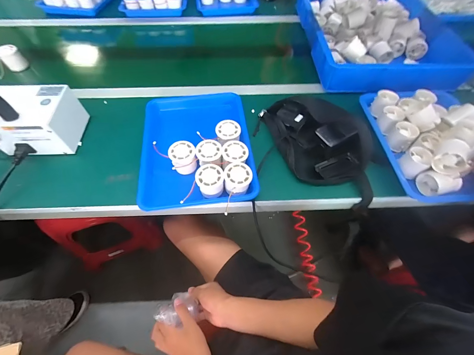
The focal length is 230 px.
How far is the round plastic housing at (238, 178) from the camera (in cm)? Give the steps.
Opposite edges: (238, 162), (238, 194)
True span ~ 6.9 cm
Span in pixels = 194 - 162 = 32 px
Depth = focal length * true span / span in pixels = 230 * 6.9 / 32 = 49.6 cm
